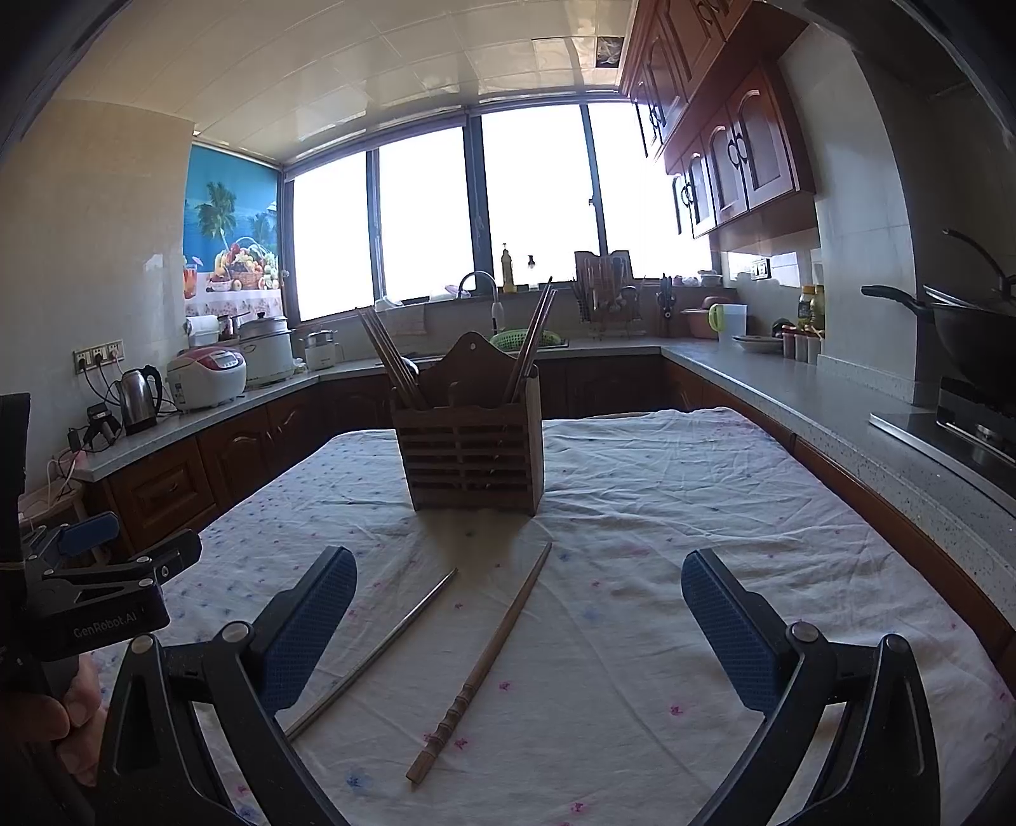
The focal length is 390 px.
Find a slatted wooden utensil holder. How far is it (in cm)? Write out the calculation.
Position in the image: (470, 457)
Endpoints: (464, 335), (470, 509)
Size in pixels = √((470 - 464)² + (509 - 335)²) = 174 px
True size ≈ 19.1 cm
Distance = focal length · true size / size in pixels = 390 · 19.1 / 174 = 42.8 cm
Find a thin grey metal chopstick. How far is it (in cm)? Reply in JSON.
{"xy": [365, 663], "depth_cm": 21.1}
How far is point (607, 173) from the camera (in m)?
1.776
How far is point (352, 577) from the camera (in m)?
0.099
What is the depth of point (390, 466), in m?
0.563
